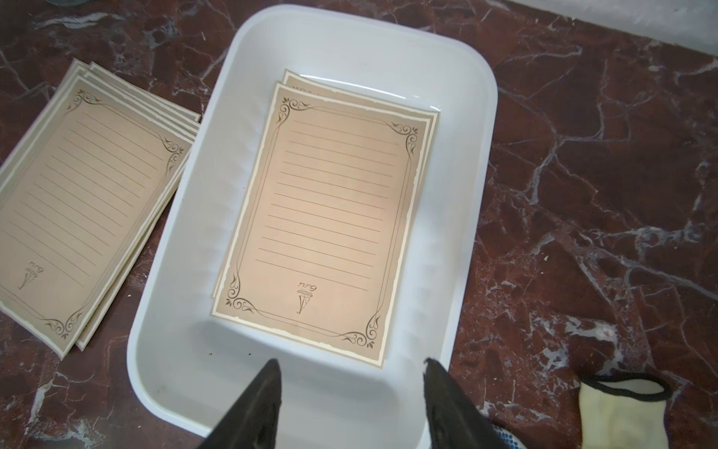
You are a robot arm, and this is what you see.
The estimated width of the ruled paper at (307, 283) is 18cm.
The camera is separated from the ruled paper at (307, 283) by 27cm.
